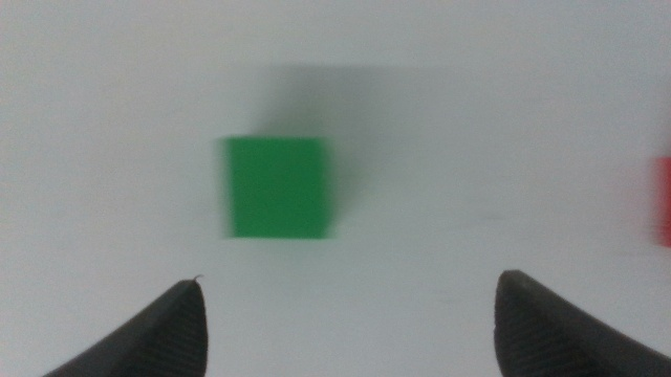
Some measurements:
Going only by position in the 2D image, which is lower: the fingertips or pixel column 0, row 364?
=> Pixel column 0, row 364.
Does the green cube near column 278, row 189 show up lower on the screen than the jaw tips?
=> No.
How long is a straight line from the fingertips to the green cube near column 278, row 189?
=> 0.115 metres.
